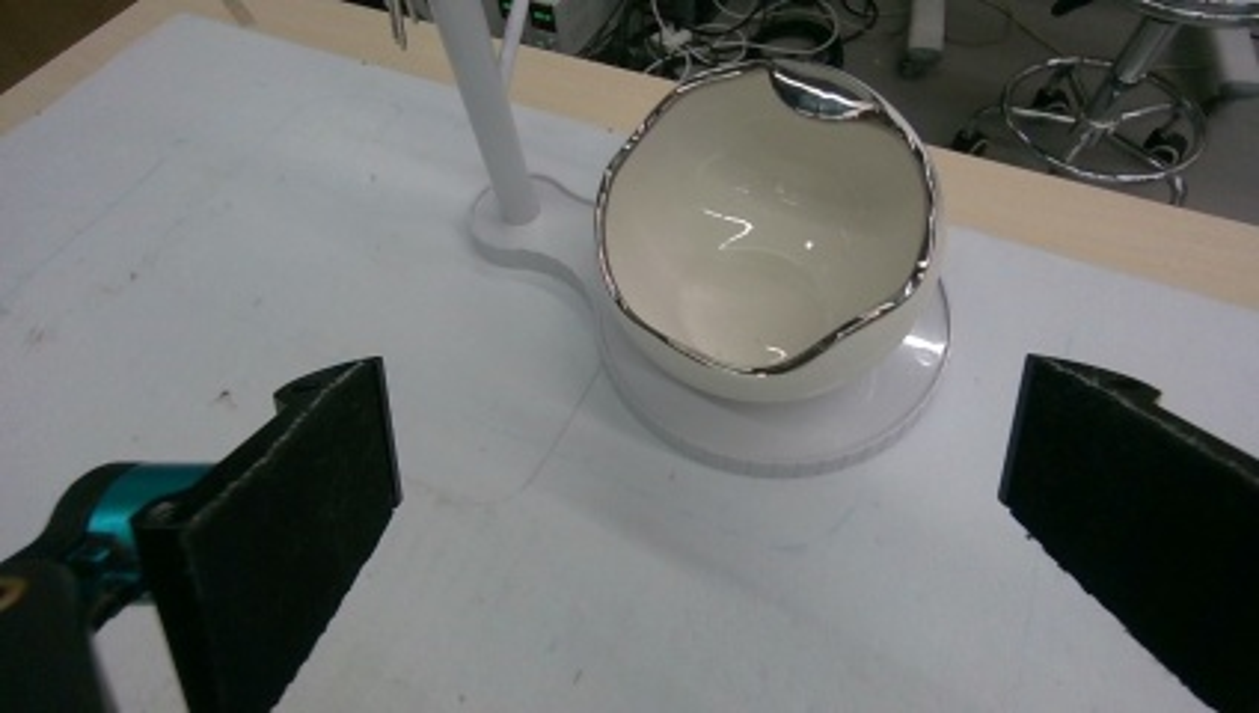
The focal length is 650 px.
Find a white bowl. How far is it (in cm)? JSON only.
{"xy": [767, 221], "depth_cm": 29.8}
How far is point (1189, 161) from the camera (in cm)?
107.0
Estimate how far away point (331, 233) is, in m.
0.37
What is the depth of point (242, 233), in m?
0.38
